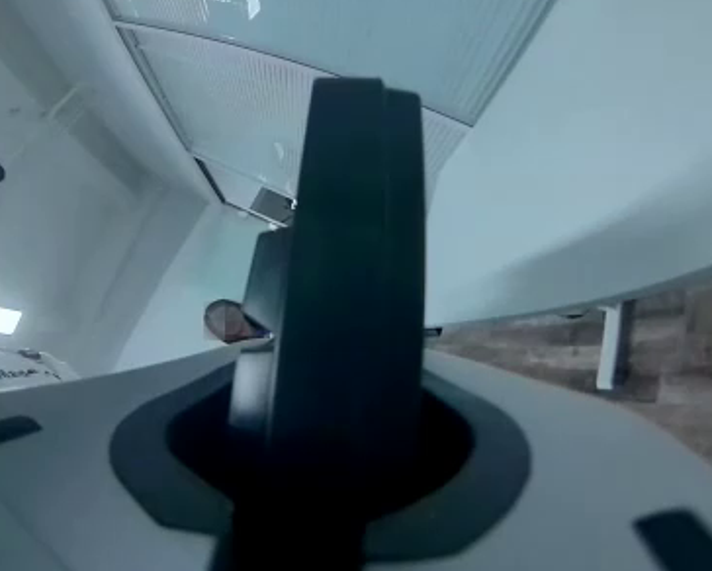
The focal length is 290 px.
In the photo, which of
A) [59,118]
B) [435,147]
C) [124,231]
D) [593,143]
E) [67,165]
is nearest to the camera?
[593,143]

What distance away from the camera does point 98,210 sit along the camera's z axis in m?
2.075

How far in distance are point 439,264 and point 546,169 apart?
1.443 feet

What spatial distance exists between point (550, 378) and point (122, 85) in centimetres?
276.0

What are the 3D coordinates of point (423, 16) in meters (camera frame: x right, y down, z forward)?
(0.197, -0.657, 0.542)

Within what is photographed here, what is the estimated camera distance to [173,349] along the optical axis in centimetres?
239.0

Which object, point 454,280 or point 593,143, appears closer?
point 593,143

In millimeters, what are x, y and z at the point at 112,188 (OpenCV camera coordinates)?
(-2268, -776, 2107)

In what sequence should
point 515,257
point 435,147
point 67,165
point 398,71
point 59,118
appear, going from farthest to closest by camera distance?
point 67,165 → point 59,118 → point 435,147 → point 398,71 → point 515,257

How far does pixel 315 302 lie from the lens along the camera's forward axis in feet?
0.221

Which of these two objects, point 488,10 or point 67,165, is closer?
point 488,10

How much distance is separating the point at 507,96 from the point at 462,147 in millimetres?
289

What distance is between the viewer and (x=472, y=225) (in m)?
0.683

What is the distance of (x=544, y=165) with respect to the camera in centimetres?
42.8

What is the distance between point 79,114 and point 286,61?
6.617ft

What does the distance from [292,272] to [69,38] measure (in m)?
2.286

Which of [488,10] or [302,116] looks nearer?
[488,10]

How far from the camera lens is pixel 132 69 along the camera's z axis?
40.83 inches

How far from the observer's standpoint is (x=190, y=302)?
2.455 meters

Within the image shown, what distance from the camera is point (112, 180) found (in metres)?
2.066

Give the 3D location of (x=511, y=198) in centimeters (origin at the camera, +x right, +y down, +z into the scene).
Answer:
(30.4, -15.3, 52.8)

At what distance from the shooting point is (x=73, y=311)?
7.431ft

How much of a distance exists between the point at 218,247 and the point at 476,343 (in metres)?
2.236
